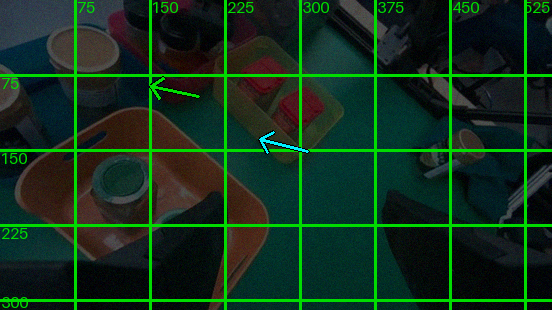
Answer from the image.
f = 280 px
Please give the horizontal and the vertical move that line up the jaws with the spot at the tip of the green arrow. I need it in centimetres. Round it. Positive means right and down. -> (-17, -2)
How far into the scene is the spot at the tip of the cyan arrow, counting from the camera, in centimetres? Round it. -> 43
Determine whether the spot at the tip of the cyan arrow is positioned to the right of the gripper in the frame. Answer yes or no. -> no
